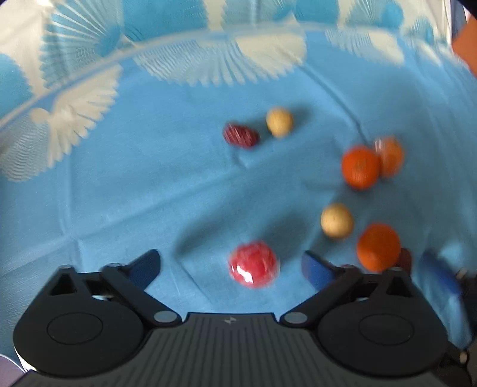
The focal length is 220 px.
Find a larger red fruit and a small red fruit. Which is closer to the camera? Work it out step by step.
Larger red fruit: pixel (254, 263), depth ~ 13.1 cm
Small red fruit: pixel (241, 136), depth ~ 18.2 cm
Compare the depths: 13.1 < 18.2
Closer to the camera: larger red fruit
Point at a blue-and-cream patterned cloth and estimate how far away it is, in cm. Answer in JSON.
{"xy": [118, 163], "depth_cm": 19.1}
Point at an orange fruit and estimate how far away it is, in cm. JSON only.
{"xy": [378, 247], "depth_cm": 12.8}
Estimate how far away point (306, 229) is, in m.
0.160
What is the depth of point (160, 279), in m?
0.147
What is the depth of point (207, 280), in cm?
14.6
